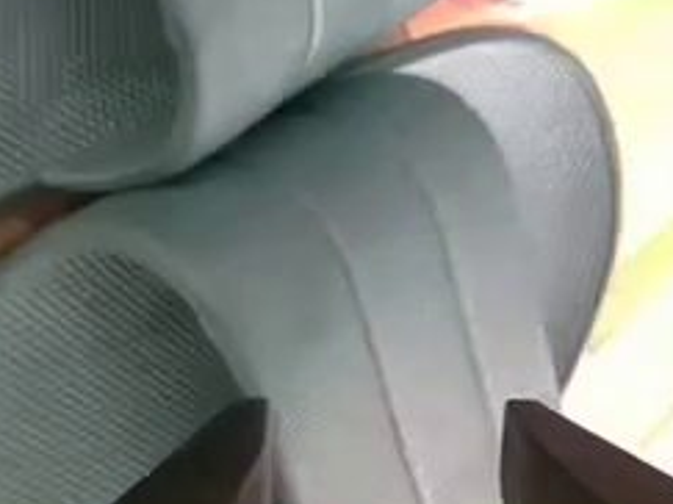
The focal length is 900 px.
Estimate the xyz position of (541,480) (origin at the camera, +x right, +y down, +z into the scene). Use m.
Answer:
(0.022, 0.024, 0.096)

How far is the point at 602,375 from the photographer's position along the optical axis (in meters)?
0.34

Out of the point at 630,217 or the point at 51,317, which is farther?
the point at 630,217

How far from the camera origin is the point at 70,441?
14.2 centimetres

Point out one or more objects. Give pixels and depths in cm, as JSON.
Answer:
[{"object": "teal strap", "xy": [383, 261], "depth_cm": 13.6}]

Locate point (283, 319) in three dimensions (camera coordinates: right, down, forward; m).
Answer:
(-0.007, 0.009, 0.122)

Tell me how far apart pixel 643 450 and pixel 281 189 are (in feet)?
0.89

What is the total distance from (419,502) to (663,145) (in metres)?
0.26

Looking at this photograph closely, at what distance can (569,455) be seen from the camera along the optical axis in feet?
0.30

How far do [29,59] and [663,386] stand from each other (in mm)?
298

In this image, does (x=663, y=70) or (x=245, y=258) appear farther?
(x=663, y=70)

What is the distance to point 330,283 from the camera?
128 millimetres

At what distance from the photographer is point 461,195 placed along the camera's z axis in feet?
0.50

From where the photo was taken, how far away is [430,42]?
0.596ft

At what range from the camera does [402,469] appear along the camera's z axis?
5.39 inches

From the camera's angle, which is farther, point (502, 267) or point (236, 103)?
point (502, 267)

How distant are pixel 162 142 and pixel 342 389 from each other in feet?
0.14

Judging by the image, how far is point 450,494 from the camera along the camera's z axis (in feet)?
0.48
